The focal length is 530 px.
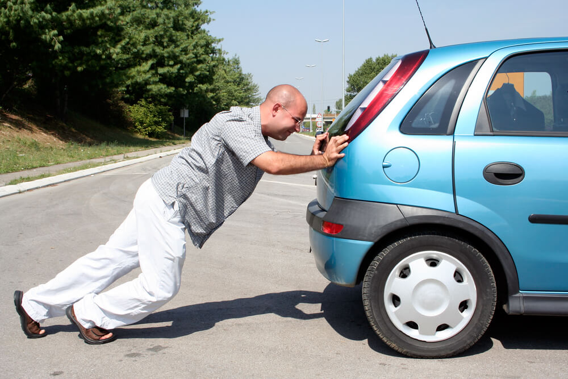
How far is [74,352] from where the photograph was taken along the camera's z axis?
3197mm

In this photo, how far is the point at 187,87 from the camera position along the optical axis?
135 feet

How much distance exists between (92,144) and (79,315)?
76.4 ft

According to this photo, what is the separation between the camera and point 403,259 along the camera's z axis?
2945mm

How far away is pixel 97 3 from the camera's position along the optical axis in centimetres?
2239

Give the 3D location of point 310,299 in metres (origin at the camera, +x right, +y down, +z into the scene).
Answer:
(0.21, 0.87, 4.22)

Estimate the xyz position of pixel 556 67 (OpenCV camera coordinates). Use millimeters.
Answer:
(1569, -700, 3066)

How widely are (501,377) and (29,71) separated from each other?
2489 centimetres

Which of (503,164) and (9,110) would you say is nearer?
(503,164)

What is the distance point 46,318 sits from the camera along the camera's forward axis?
11.1 feet

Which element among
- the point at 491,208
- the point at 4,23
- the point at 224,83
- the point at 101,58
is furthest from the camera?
the point at 224,83

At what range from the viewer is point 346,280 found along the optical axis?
308 cm

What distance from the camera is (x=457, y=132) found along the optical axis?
9.64 feet

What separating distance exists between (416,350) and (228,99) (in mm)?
62879

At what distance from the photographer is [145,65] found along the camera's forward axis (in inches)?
1407

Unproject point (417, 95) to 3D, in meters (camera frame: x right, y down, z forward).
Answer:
(0.76, -0.53, 3.02)

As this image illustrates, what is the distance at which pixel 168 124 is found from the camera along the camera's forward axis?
130 feet

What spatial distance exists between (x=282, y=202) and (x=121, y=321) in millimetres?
6413

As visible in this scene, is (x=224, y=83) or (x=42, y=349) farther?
(x=224, y=83)

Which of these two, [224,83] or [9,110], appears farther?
[224,83]

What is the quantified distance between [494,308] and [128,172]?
45.2ft

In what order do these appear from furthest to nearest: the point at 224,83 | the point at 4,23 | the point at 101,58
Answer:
the point at 224,83, the point at 101,58, the point at 4,23

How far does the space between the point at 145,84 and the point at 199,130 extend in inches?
1403
